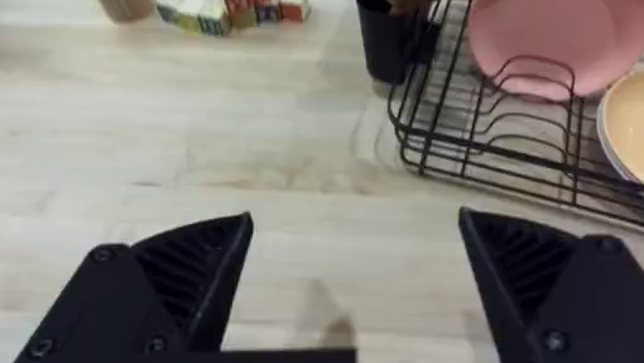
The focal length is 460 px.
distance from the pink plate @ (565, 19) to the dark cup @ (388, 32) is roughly 192 mm
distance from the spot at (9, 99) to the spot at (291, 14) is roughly 351 mm
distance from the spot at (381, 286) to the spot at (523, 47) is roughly 299 mm
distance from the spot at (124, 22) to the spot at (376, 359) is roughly 527 mm
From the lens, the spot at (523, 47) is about 489 mm away.
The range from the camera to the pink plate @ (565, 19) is 461 mm.
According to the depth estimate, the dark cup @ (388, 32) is 434 mm from the camera.
